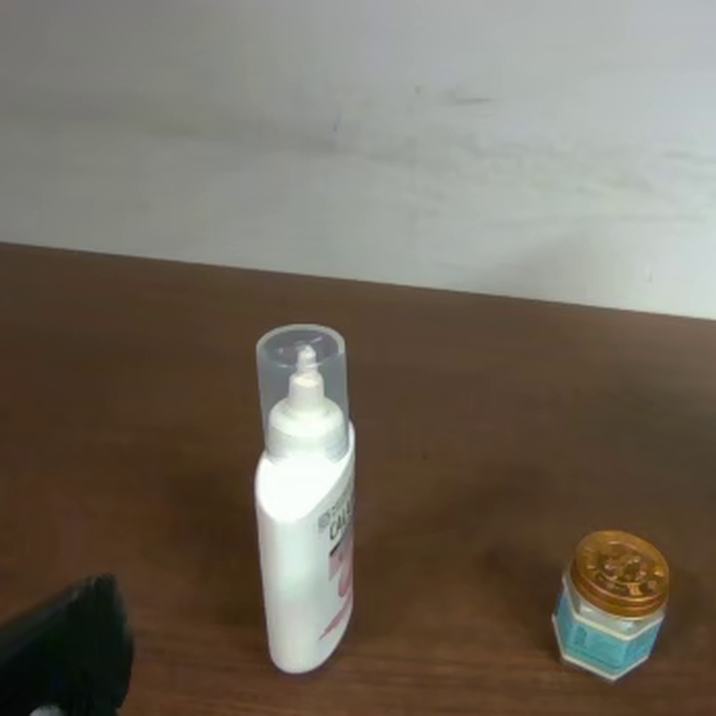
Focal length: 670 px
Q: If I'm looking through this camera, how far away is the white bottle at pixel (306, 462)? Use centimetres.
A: About 22.6 centimetres
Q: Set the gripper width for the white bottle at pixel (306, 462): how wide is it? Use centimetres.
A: About 3.4 centimetres
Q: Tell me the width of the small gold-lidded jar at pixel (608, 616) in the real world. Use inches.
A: About 1.5 inches
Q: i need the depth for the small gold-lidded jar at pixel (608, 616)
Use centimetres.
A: About 26.3 centimetres
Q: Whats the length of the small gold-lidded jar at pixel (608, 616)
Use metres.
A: About 0.058 metres
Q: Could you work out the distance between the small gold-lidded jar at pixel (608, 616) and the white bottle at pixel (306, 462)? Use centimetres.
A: About 13.4 centimetres
